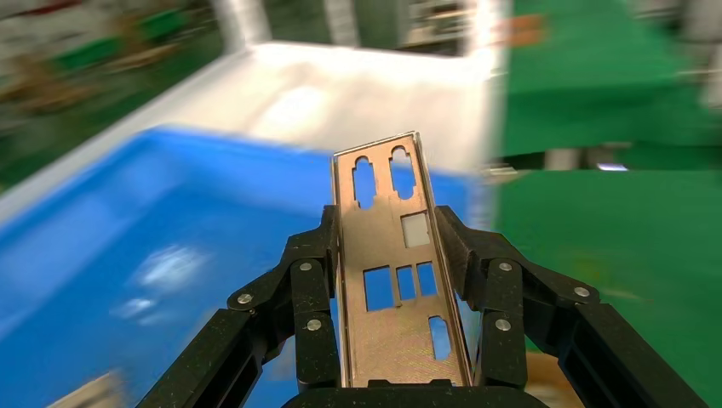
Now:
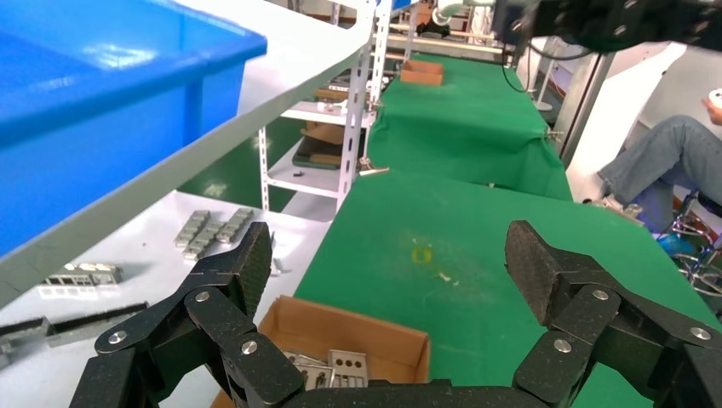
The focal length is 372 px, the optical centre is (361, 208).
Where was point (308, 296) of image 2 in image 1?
hidden
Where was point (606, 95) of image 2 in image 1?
out of view
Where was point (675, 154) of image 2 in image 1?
out of view
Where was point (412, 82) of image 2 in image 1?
[517, 40]
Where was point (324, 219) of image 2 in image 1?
hidden
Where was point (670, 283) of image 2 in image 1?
out of view
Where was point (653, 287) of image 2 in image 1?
out of view
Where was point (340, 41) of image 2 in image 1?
[480, 74]
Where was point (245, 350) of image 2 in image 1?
on the gripper
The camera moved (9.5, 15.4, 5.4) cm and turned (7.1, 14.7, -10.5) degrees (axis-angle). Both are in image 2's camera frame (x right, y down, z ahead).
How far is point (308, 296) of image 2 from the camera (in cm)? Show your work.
In image 1: hidden, so can't triangulate
Depth ~ 50.7 cm
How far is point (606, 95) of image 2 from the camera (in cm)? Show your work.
In image 1: out of view, so can't triangulate
Depth ~ 156.0 cm
